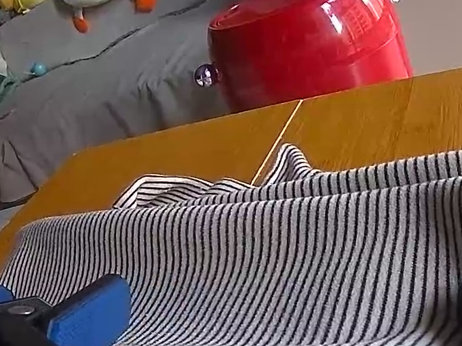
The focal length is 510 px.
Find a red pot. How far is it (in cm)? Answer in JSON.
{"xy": [321, 32], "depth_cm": 56.6}
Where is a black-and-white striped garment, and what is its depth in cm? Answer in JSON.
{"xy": [303, 294], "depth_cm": 15.3}
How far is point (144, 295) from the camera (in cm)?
17.5
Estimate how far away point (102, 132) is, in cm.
115.1
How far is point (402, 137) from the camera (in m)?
0.282
